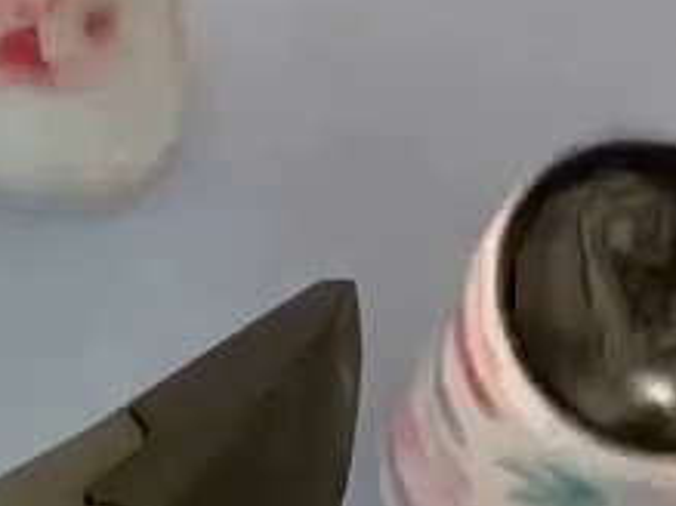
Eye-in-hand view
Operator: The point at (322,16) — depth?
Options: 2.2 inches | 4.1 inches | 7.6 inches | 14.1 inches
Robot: 14.1 inches
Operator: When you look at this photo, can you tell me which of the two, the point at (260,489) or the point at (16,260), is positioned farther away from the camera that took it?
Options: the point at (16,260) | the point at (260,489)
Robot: the point at (16,260)
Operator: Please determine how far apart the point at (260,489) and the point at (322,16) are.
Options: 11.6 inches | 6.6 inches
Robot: 11.6 inches
